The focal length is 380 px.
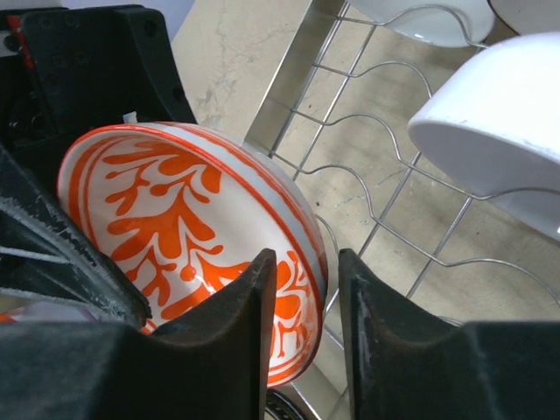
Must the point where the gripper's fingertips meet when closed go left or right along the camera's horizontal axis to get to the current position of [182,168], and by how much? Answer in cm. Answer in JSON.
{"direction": "left", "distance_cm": 5.1}

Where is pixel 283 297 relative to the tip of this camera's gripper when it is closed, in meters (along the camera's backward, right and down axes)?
(-0.001, -0.009, 0.017)

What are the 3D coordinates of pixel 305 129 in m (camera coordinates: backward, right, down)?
(-0.355, 0.025, -0.075)

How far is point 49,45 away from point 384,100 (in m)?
0.221

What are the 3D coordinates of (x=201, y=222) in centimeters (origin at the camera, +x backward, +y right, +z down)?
(-17.2, -3.4, 0.6)

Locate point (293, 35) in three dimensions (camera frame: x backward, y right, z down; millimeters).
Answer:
(-397, 15, -181)

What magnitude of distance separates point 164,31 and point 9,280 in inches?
5.32

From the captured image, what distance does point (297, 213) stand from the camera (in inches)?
4.99

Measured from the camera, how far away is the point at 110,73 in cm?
18.6

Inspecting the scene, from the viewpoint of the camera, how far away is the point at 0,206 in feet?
0.461

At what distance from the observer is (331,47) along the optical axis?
35.1cm

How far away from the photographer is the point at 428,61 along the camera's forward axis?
27.4cm

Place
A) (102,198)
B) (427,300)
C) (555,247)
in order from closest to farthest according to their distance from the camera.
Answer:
1. (102,198)
2. (555,247)
3. (427,300)

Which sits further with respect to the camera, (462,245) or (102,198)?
(462,245)

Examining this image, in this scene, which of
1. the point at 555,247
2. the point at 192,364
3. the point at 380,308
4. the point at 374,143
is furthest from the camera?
the point at 374,143

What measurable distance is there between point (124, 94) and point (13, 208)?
0.077m

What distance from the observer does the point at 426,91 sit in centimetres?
27.0

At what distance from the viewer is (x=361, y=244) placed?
0.285 m

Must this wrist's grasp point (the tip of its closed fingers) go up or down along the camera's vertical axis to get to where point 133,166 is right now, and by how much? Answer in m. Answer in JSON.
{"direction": "up", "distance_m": 0.035}

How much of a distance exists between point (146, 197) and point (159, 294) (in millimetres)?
42

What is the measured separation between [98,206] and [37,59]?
0.067 meters

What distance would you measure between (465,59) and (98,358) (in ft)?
0.936

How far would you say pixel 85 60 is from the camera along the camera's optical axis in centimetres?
17.8

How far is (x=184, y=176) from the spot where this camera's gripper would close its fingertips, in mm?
61

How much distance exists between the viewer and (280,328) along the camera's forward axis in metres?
0.148

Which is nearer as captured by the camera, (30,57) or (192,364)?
(192,364)

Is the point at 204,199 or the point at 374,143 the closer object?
the point at 204,199
